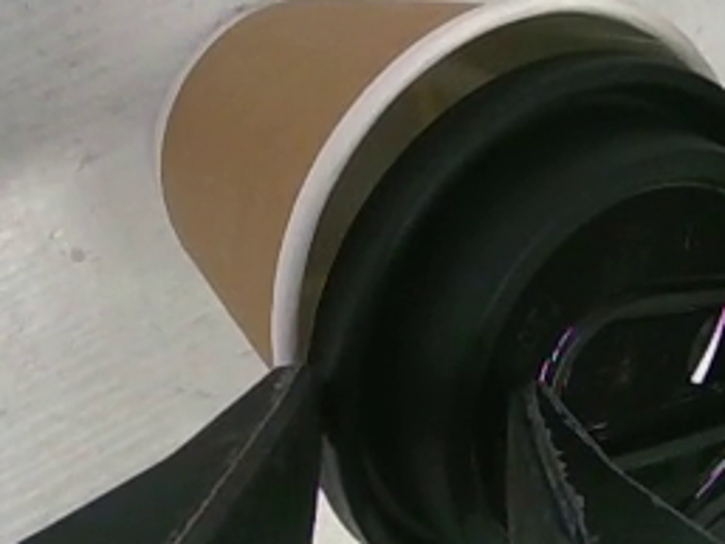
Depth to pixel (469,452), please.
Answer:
Close to 5.7 inches.
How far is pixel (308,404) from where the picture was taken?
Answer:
Around 5.6 inches.
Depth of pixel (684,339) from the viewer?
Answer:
I'd estimate 6.4 inches.
